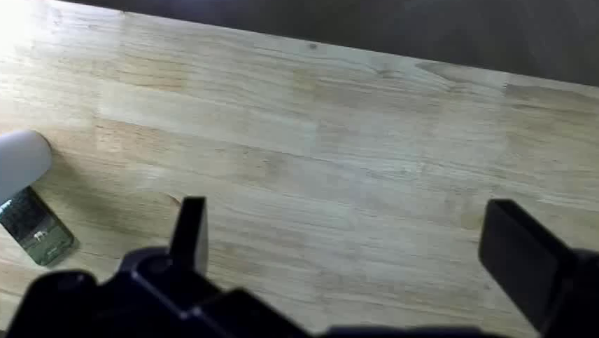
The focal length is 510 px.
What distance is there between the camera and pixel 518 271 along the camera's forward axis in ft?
0.480

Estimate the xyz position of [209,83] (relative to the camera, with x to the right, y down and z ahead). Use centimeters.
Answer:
(-11.1, -10.5, 61.9)

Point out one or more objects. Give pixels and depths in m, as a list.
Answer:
- mug [14,163]: 0.583 m

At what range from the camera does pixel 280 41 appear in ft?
1.955

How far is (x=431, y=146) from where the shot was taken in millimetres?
621

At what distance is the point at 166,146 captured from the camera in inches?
25.60

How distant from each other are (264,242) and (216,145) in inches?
5.67

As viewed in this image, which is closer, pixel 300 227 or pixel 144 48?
pixel 144 48

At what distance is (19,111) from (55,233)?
17.5cm

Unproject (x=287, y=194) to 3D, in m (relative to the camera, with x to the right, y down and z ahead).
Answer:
(-0.016, 0.032, 0.657)

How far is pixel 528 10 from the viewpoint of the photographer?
1206 millimetres

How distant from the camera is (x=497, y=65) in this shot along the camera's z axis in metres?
1.249

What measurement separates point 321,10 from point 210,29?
0.699 meters

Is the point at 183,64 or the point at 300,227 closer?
the point at 183,64

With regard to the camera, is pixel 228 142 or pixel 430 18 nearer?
pixel 228 142

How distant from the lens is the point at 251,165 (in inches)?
25.52

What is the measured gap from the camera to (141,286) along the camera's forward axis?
0.108 metres

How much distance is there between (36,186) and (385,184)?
0.471 metres
